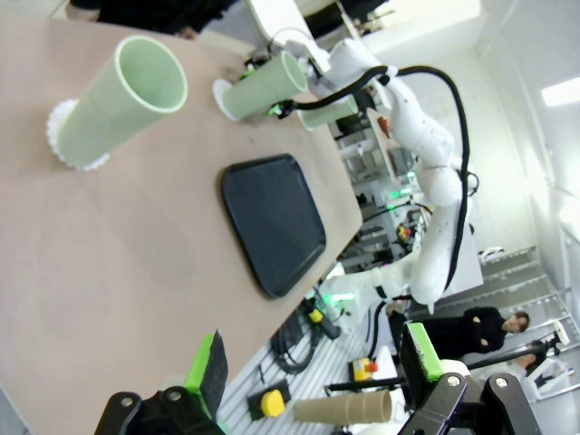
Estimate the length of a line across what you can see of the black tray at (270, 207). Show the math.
Real size ~ 26.4 cm
Opposite edges: (252, 161), (299, 278)
Size in the image = sqrt((299 - 252)**2 + (278 - 161)**2) = 126 px
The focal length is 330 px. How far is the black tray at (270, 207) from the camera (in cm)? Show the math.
Depth = focal length * real size / size in the image = 330 * 26.4 / 126 = 69.1 cm
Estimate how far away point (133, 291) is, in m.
0.366
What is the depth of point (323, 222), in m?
0.857
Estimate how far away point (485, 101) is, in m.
4.054
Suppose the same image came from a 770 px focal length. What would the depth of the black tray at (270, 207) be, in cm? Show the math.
Depth = focal length * real size / size in the image = 770 * 26.4 / 126 = 161.3 cm
